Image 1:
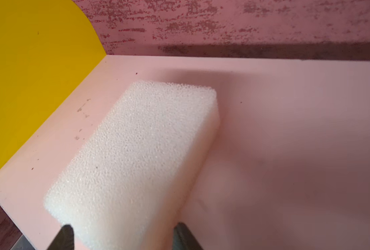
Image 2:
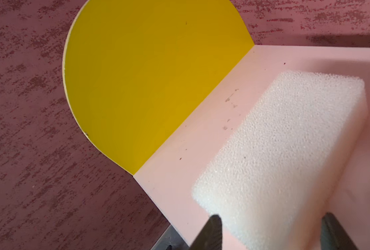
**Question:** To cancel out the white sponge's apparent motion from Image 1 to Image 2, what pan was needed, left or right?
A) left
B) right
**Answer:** B

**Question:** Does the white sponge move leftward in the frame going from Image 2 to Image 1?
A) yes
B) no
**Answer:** A

